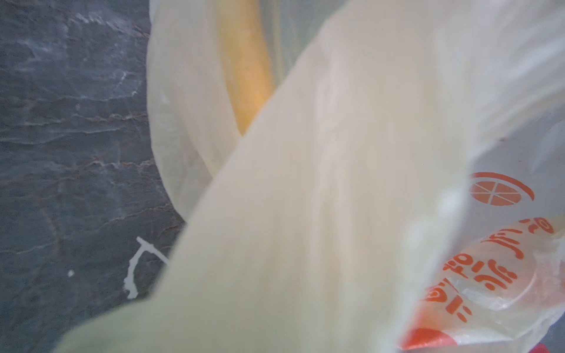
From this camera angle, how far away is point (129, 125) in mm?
93

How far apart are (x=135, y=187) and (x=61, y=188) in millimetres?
25

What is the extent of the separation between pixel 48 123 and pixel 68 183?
2.4 cm

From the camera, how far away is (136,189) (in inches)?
3.66

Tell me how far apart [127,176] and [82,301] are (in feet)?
0.17

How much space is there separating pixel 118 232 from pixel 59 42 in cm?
8.0

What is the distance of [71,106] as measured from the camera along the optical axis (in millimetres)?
85

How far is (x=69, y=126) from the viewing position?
8.4 centimetres

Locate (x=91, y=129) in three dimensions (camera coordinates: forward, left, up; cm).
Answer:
(8.7, 8.4, 1.6)

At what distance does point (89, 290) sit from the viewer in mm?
84

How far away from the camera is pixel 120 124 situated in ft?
0.30

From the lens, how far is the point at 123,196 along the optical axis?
0.298ft

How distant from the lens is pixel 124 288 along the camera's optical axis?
0.293 feet

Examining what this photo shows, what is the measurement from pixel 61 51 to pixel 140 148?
0.05m

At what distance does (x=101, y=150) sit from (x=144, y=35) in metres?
0.06

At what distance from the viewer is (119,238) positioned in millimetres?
89

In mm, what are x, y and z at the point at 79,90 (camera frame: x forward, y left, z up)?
(86, 89, 32)

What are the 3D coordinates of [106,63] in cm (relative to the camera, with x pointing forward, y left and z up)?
(9.1, 8.1, 4.6)
